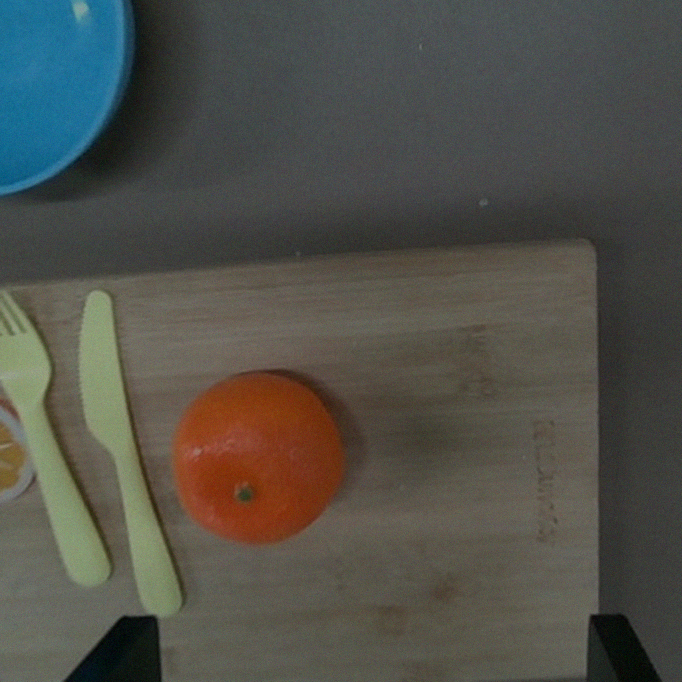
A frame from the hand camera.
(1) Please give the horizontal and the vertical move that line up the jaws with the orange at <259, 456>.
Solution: 5.8 cm to the left, 0.2 cm up
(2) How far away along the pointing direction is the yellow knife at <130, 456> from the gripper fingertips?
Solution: 21.2 cm
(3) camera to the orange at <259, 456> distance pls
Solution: 32.0 cm
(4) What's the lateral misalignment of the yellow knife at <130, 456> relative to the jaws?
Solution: 13.4 cm to the left
